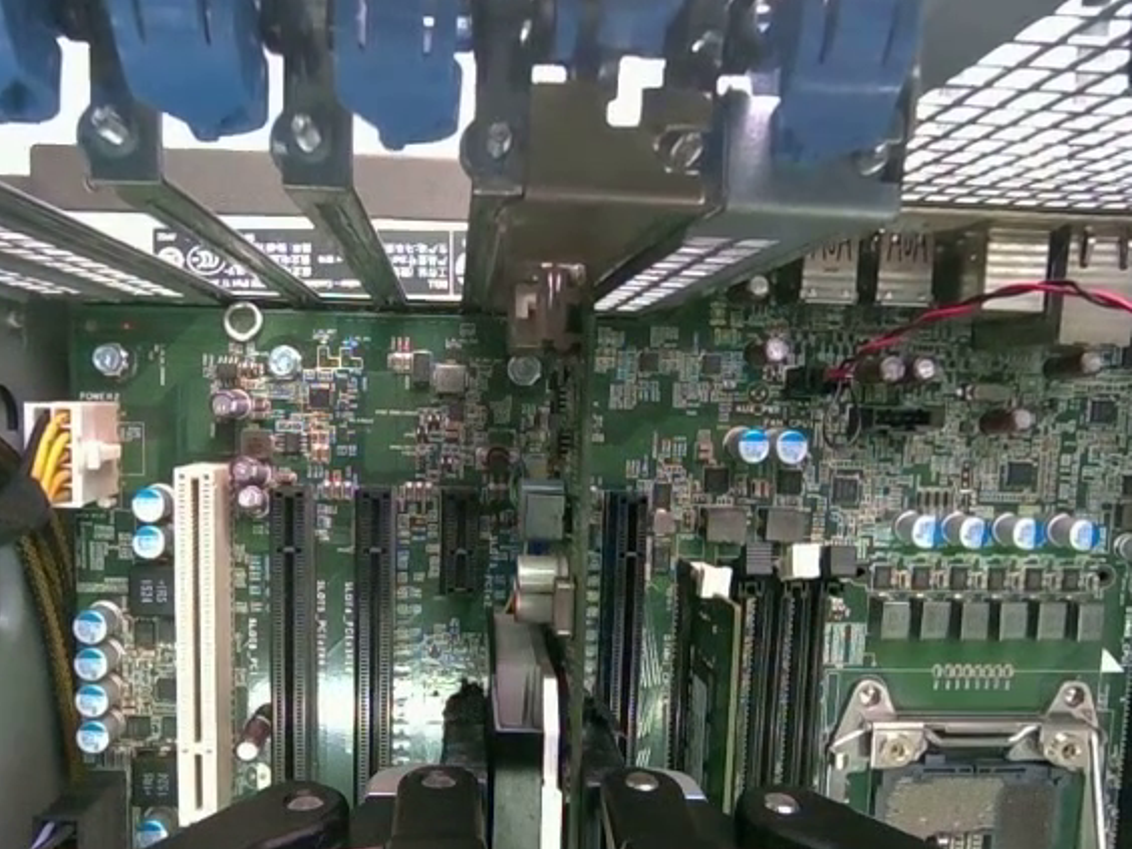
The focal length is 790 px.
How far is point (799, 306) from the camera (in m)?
0.194
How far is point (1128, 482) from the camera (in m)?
0.203
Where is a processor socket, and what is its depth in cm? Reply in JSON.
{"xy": [962, 769], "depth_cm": 20.6}
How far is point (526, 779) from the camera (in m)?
0.124
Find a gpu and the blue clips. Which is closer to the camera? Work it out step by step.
Gpu: at (528, 677), depth ≈ 13.9 cm
Blue clips: at (392, 53), depth ≈ 7.2 cm
Comparison: 7.2 < 13.9
Answer: blue clips
